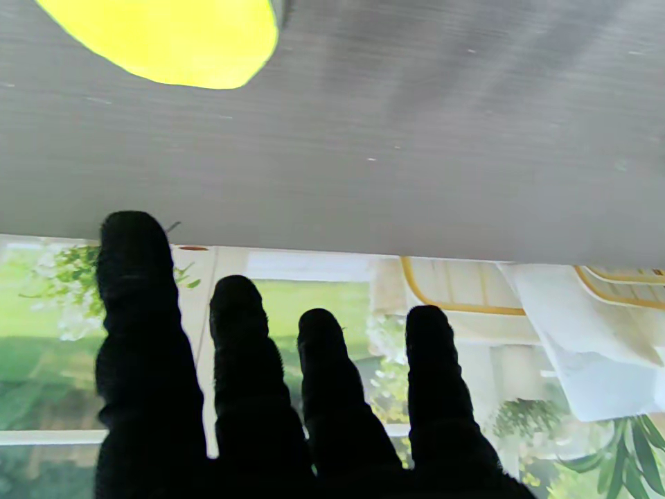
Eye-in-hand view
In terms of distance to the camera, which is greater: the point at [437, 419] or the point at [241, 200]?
The point at [241, 200]
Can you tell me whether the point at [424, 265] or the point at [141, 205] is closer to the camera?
The point at [141, 205]
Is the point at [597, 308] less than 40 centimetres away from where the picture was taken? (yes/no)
No
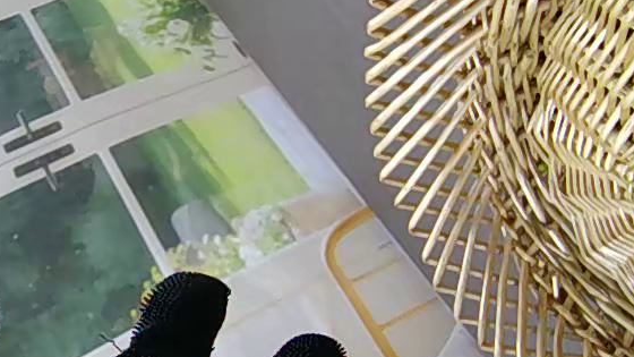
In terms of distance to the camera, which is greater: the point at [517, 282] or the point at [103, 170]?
The point at [103, 170]
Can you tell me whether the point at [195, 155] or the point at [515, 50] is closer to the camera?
The point at [515, 50]
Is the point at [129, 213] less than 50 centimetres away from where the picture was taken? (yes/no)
No
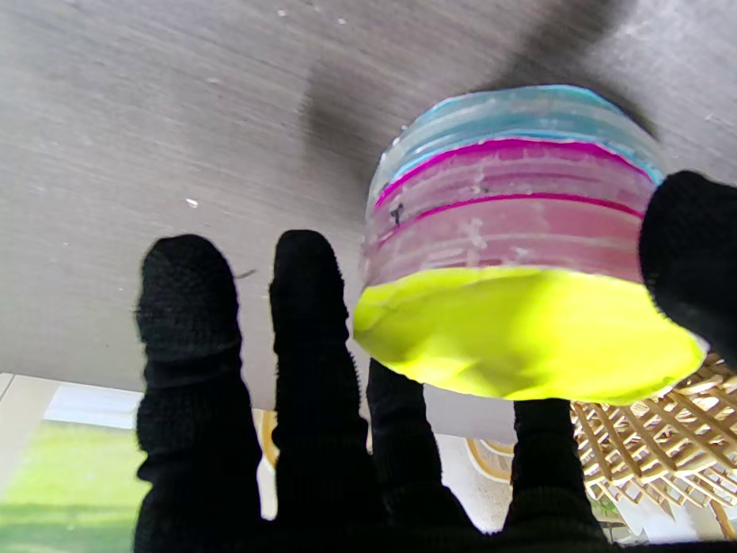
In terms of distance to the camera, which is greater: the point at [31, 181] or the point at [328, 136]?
The point at [31, 181]
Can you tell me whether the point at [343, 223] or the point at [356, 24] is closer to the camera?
The point at [356, 24]
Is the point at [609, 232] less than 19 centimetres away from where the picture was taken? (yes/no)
Yes
